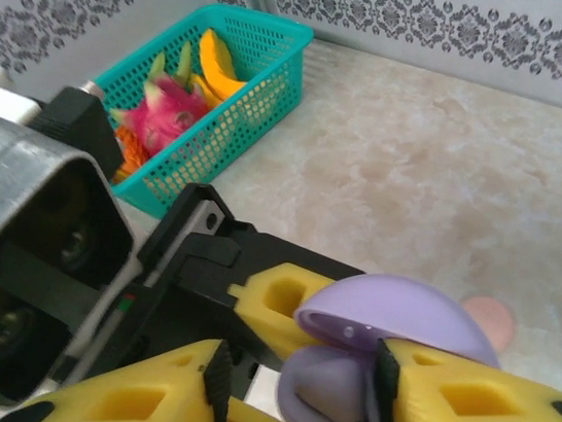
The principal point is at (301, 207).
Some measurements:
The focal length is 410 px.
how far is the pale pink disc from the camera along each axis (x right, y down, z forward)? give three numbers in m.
(0.158, 0.095, 0.344)
